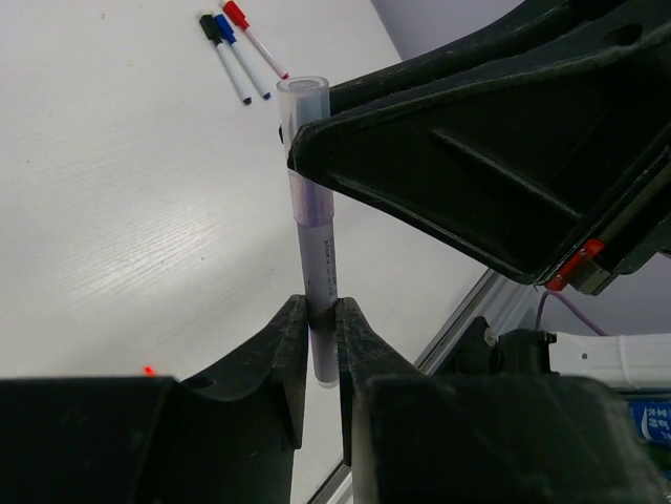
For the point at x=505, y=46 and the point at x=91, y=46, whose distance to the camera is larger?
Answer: the point at x=91, y=46
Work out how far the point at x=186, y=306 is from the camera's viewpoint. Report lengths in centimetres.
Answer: about 37.5cm
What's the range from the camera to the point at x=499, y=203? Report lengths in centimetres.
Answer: about 11.8cm
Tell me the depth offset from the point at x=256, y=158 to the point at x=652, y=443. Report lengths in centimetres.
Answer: about 20.4cm
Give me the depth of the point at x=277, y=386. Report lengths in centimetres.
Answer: about 7.8cm
